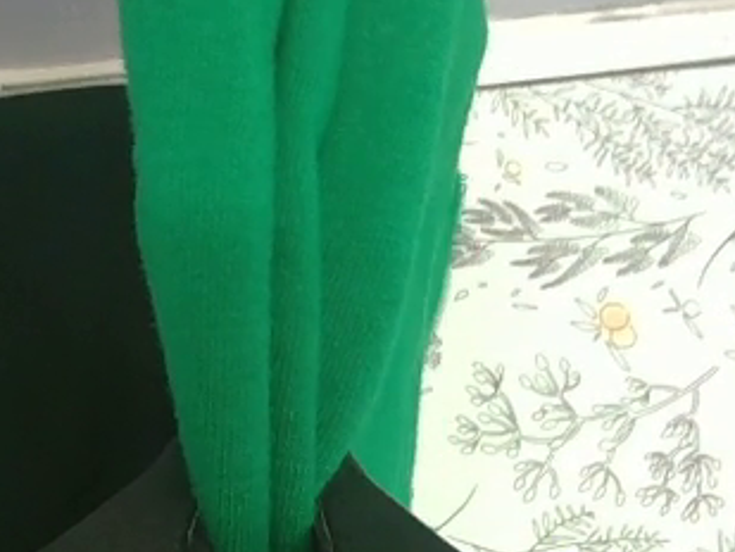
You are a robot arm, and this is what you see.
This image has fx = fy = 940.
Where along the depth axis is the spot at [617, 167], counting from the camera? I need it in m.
Maybe 0.368 meters.
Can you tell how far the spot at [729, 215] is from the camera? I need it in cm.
Somewhere near 36.8 centimeters.
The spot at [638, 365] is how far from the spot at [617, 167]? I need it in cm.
Roughly 7.6 centimeters in a straight line.
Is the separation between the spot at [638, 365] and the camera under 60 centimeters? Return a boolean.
true
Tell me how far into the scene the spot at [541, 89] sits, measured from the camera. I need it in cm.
It's 37.3 centimeters away.
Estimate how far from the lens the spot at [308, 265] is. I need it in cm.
It's roughly 10.9 centimeters from the lens.
